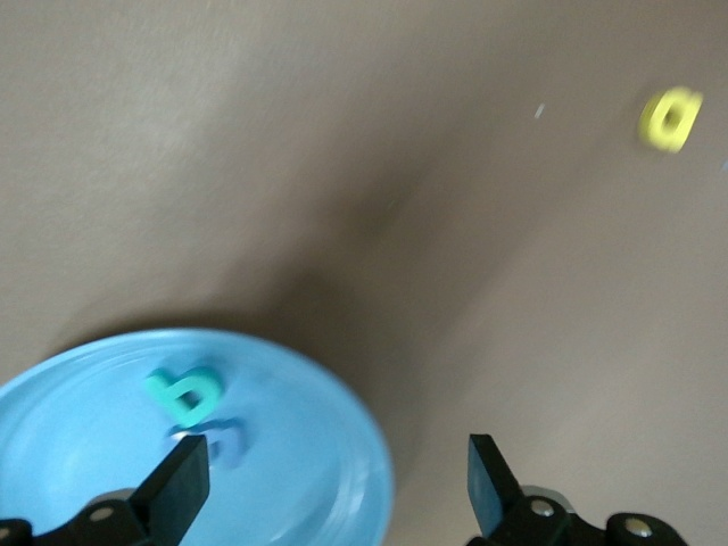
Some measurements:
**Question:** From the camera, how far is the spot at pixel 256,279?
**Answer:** 0.204 meters

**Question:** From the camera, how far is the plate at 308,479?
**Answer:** 0.231 meters

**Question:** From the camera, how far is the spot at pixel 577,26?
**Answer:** 0.201 meters

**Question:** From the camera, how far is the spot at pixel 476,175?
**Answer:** 0.212 meters

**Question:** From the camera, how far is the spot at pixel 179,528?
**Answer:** 0.127 meters

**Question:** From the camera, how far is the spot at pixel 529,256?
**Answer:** 0.230 meters

